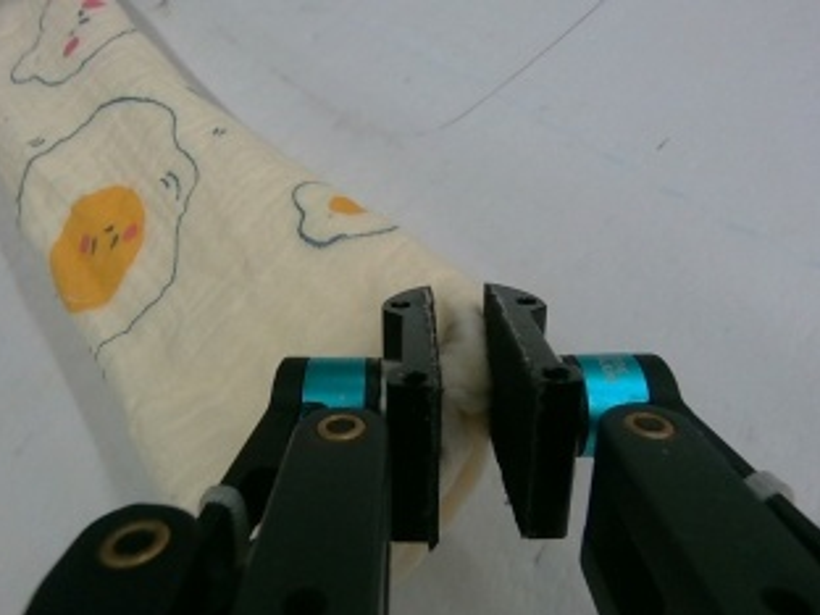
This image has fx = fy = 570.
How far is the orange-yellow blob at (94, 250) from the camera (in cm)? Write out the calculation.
Real size ≈ 4.1 cm
Endpoints: (67, 306), (126, 188)
Size in the image = √((126 − 67)² + (306 − 188)²) = 132 px
Distance = focal length × real size / size in the image = 570 × 4.1 / 132 = 17.7 cm
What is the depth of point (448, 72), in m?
0.20
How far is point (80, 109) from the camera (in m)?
0.21
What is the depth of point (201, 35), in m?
0.24
